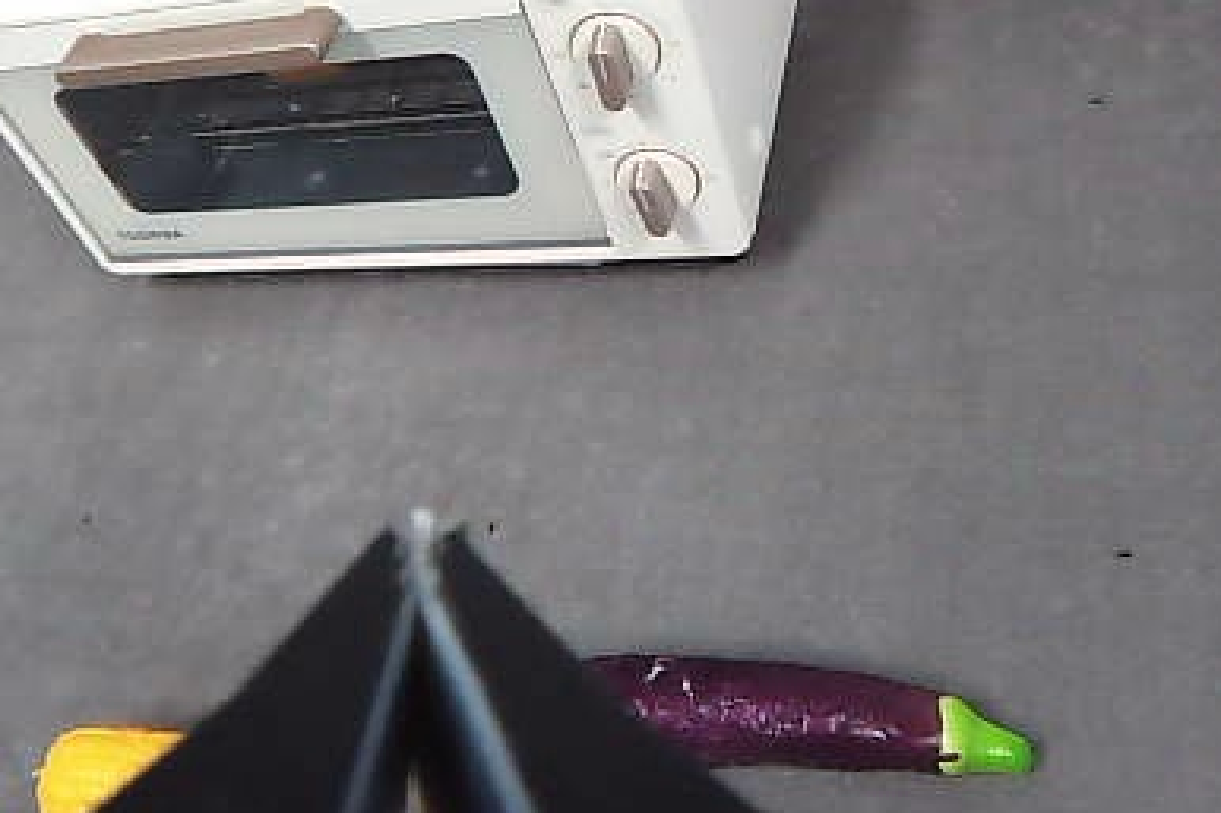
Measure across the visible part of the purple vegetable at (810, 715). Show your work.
Real size ≈ 3.4 cm
Edges: (809, 766), (812, 665)
Size in the image = √((812 - 809)² + (766 - 665)²) = 101 px
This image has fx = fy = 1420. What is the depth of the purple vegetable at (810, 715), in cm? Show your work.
Distance = focal length × real size / size in the image = 1420 × 3.4 / 101 = 47.8 cm
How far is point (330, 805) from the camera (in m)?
0.083
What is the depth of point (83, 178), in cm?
72.9
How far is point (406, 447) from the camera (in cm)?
66.8
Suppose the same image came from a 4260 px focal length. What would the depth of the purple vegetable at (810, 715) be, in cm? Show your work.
Distance = focal length × real size / size in the image = 4260 × 3.4 / 101 = 143.4 cm
